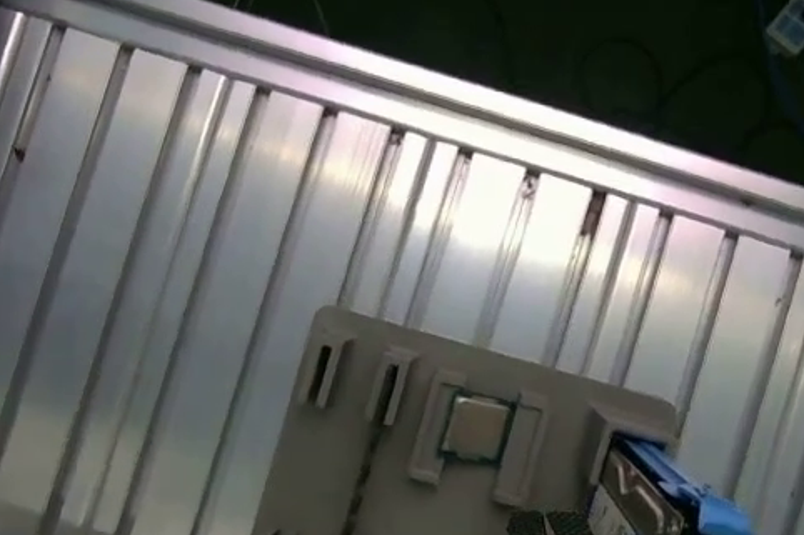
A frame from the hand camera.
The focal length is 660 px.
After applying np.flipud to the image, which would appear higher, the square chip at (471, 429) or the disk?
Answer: the disk
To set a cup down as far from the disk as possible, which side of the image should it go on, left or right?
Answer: left
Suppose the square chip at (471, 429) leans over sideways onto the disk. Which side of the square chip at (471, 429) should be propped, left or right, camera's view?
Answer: right
